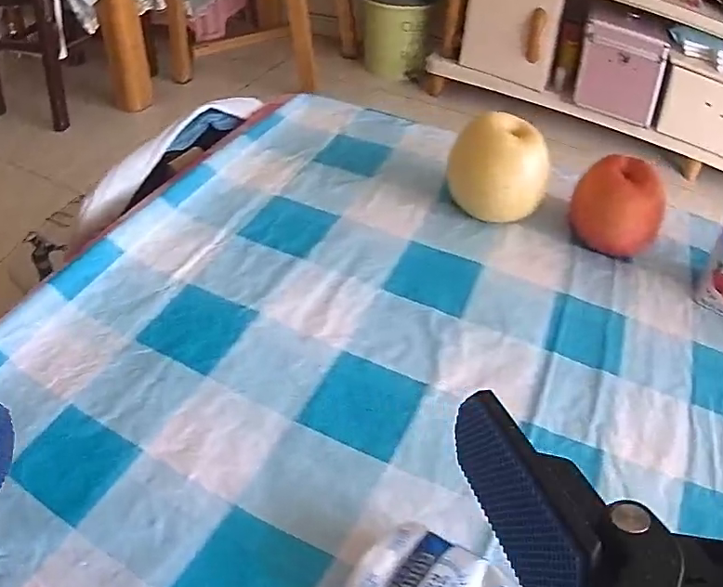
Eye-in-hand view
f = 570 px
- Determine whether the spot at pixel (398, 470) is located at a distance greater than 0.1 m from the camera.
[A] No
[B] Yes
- B
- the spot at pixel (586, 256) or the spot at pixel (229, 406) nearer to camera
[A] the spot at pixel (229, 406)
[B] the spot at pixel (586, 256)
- A
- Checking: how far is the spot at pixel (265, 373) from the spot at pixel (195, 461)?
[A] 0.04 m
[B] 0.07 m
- B
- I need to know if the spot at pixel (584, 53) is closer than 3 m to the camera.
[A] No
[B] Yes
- B
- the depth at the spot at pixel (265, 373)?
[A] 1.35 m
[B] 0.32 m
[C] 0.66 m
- B
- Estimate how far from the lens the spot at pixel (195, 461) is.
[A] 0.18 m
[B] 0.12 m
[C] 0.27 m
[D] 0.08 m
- C
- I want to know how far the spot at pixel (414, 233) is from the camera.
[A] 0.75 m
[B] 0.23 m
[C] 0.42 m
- C
